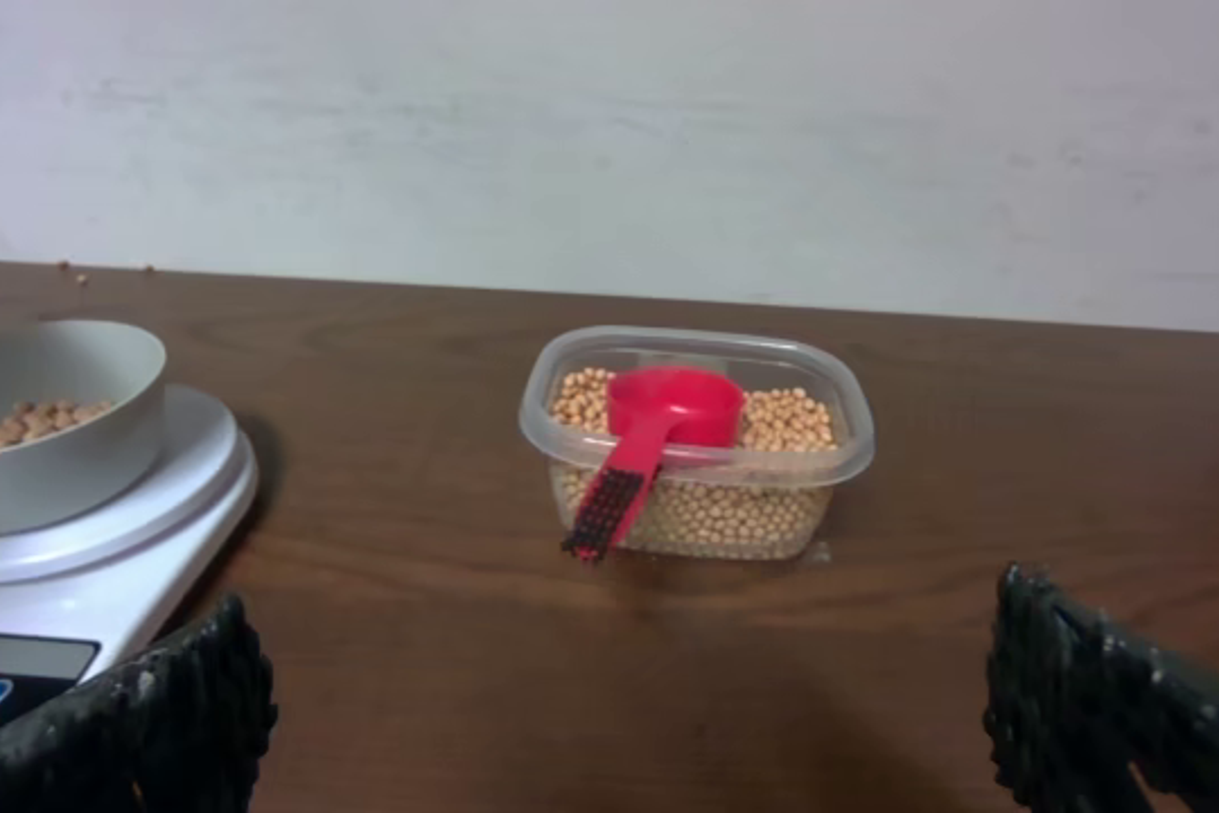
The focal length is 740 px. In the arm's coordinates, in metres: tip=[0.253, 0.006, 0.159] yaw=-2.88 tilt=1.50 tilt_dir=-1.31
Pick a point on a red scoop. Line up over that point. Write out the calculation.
Red scoop: at (673, 405)
Spot straight below the gripper: below the image
Error right in the image: about 0.031 m
Error up in the image: about 0.234 m
Image right, in the arm's axes = (cos(yaw), sin(yaw)) = (cos(-2.88), sin(-2.88)) = (-0.966, -0.259)
Image up, in the arm's axes = (-sin(yaw), cos(yaw)) = (0.259, -0.966)
Move = error right * image right + error up * image up = 0.031 * (-0.966, -0.259) + 0.234 * (0.259, -0.966) = (0.031, -0.234) m
Target = tip + move = (0.253, 0.006) + (0.031, -0.234) = (0.284, -0.228) m
Length of the move = sqrt(0.031^2 + (-0.234)^2) = 0.236 m
Lined up already (within 0.02 m)? 0.236 >= 0.02, so no
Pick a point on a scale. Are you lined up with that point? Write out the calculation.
Scale: at (25, 608)
Spot straight below the gripper: below the image
Error right in the image: about -0.222 m
Error up in the image: about 0.138 m
Image right, in the arm's axes = (cos(yaw), sin(yaw)) = (cos(-2.88), sin(-2.88)) = (-0.966, -0.259)
Image up, in the arm's axes = (-sin(yaw), cos(yaw)) = (0.259, -0.966)
Move = error right * image right + error up * image up = -0.222 * (-0.966, -0.259) + 0.138 * (0.259, -0.966) = (0.250, -0.076) m
Target = tip + move = (0.253, 0.006) + (0.250, -0.076) = (0.503, -0.070) m
Length of the move = sqrt(0.250^2 + (-0.076)^2) = 0.261 m
Lined up (within 0.02 m)? 0.261 >= 0.02, so no
